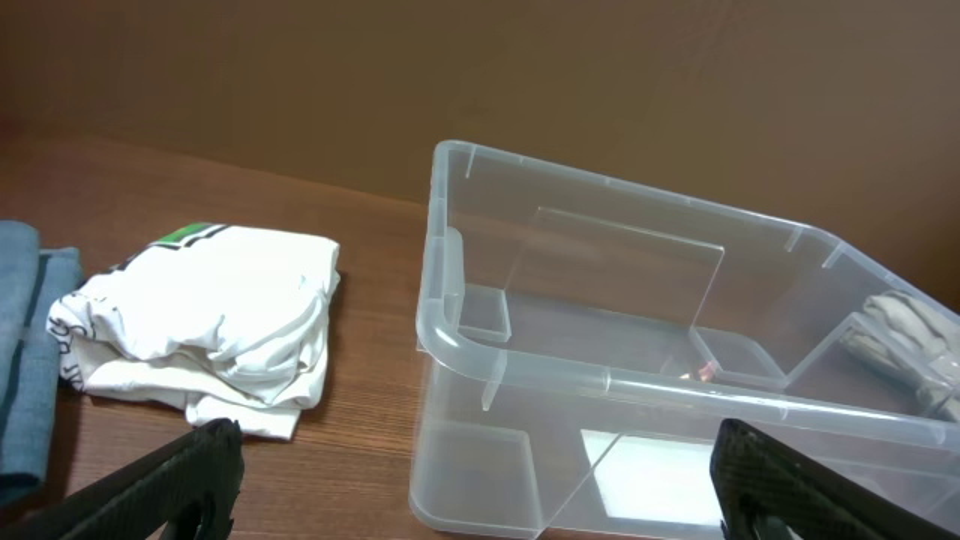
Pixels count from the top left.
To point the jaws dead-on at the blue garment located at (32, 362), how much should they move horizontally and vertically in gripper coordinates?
Left by 23.4 cm / down by 8.1 cm
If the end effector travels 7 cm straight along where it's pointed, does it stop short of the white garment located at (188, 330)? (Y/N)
Y
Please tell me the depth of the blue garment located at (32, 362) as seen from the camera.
25.1 cm
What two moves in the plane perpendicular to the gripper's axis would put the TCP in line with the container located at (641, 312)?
Right by 16.5 cm / down by 18.8 cm
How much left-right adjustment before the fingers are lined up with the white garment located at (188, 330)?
Left by 16.7 cm
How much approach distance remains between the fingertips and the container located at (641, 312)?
36.4 cm
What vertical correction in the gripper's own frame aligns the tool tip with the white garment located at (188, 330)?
Down by 8.0 cm
